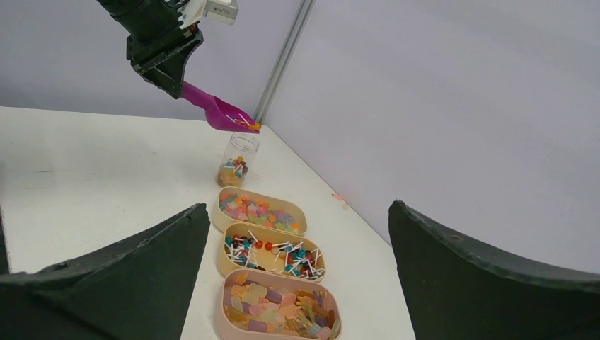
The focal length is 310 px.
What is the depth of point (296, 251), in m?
0.582
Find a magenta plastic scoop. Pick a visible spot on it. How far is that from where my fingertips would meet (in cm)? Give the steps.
Where the fingertips would meet: at (297, 209), depth ≈ 14.9 cm
Magenta plastic scoop: at (228, 118), depth ≈ 53.6 cm
Ahead = object depth - fingertip depth = 53.6 - 14.9 = 38.7 cm
Right of the fingertips ≈ -12.6 cm
Down from the fingertips ≈ -11.3 cm
Straight-line distance = sqrt(ahead^2 + right^2 + down^2) = sqrt(38.7^2 + (-12.6)^2 + (-11.3)^2) = 42.2 cm
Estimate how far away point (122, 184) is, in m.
0.558
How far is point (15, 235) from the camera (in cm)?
40.1
